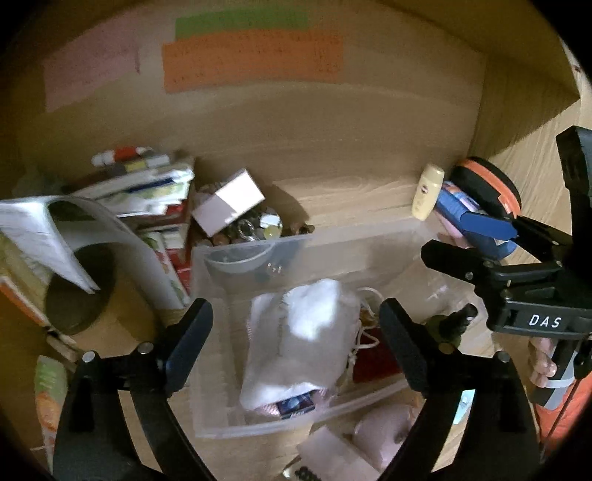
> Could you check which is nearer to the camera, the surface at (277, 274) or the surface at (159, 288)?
the surface at (159, 288)
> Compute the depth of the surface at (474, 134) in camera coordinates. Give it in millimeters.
319 millimetres
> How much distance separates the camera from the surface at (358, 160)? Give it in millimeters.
311 millimetres
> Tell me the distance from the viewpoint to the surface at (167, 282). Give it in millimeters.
206 millimetres
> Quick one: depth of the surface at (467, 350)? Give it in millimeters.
189 millimetres
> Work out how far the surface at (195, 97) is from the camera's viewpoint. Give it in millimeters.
195 millimetres
